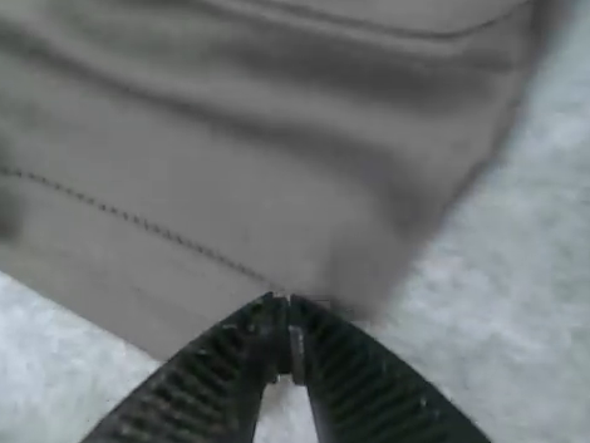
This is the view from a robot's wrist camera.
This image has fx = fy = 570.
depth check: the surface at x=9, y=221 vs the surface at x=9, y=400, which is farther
the surface at x=9, y=400
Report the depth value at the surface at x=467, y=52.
0.104 m
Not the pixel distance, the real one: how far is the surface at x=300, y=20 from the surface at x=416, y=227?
0.049 m
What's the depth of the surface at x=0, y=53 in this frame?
0.125 m
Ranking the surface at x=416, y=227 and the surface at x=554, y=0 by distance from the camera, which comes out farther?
the surface at x=416, y=227
